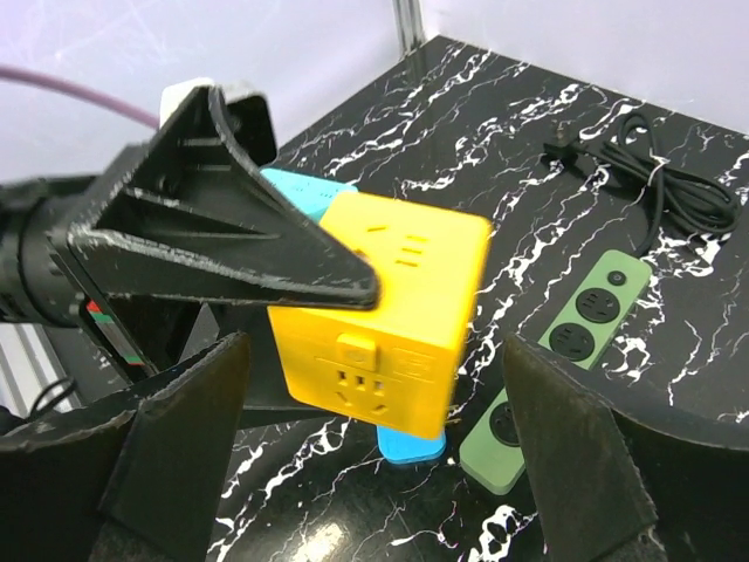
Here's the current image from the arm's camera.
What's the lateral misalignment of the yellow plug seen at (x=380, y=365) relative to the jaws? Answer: Right 0.2cm
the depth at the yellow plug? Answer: Approx. 13.8cm
